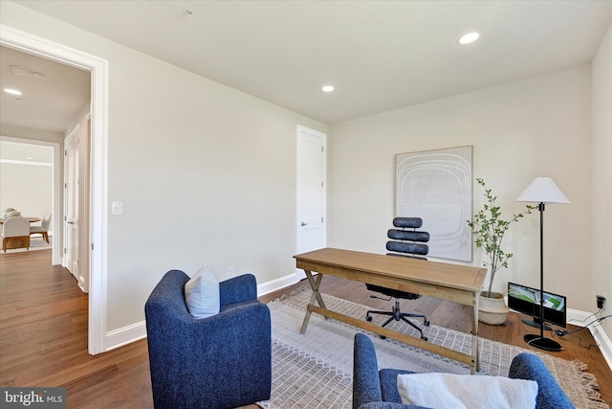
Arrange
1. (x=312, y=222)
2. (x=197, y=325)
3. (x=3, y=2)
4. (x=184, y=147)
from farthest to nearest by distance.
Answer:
1. (x=312, y=222)
2. (x=184, y=147)
3. (x=3, y=2)
4. (x=197, y=325)

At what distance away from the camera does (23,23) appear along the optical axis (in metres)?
1.88

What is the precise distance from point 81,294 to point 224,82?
11.4 feet

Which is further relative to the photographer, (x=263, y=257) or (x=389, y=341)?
(x=263, y=257)

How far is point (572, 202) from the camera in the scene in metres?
2.75

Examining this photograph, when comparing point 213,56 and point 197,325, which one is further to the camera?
point 213,56

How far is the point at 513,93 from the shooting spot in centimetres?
308

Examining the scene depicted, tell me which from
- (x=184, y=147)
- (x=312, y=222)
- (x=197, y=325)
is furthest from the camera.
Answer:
(x=312, y=222)

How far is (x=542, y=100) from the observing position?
2.91 m

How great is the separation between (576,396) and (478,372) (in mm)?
550

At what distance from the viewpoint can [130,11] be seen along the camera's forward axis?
76.4 inches

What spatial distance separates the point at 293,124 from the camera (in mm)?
4180

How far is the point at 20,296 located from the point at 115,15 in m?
3.87

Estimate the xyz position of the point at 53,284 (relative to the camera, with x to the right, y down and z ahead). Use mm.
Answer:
(-3856, 1225, 3928)

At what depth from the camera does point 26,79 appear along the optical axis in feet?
9.52

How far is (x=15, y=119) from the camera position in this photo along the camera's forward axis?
4250 millimetres

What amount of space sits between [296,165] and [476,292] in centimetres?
312

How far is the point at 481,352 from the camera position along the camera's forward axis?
7.30ft

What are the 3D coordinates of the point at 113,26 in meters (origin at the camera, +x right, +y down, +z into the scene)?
(-1.57, -1.45, 2.10)

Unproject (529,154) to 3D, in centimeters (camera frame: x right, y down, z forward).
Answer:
(260, -58, 300)

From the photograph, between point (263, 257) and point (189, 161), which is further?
point (263, 257)

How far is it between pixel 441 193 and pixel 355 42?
7.59 feet

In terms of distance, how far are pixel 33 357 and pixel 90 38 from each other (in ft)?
8.88
